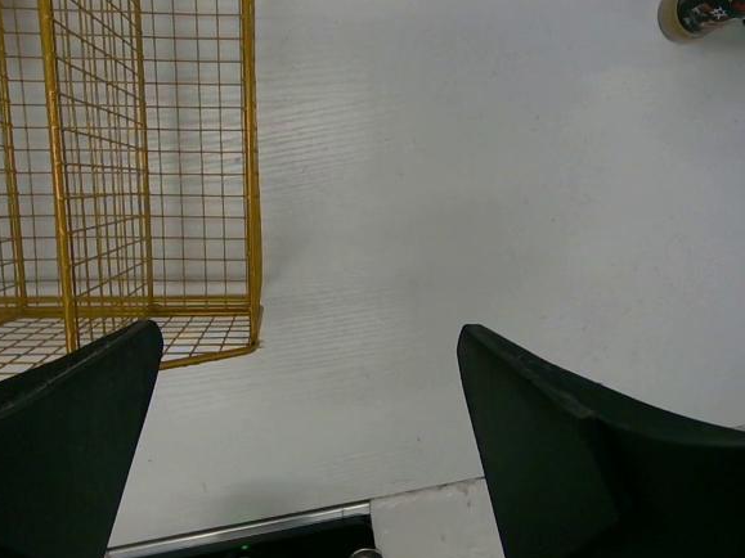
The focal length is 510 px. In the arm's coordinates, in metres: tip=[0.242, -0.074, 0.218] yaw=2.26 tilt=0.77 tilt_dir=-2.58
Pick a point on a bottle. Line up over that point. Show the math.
Bottle: at (700, 5)
Going straight down, the gripper lands at: (284, 262)
Offset right in the picture: about 0.265 m
Offset up in the picture: about 0.169 m
Picture right, in the arm's axes = (cos(yaw), sin(yaw)) = (cos(2.26), sin(2.26)) = (-0.636, 0.772)
Picture up, in the arm's axes = (-sin(yaw), cos(yaw)) = (-0.772, -0.636)
Move = offset right * picture right + offset up * picture up = 0.265 * (-0.636, 0.772) + 0.169 * (-0.772, -0.636) = (-0.299, 0.097) m
New position = tip + move = (0.242, -0.074) + (-0.299, 0.097) = (-0.057, 0.023) m
Distance to move = sqrt((-0.299)^2 + 0.097^2) = 0.314 m
Already lined up (within 0.02 m)? 0.314 >= 0.02, so no
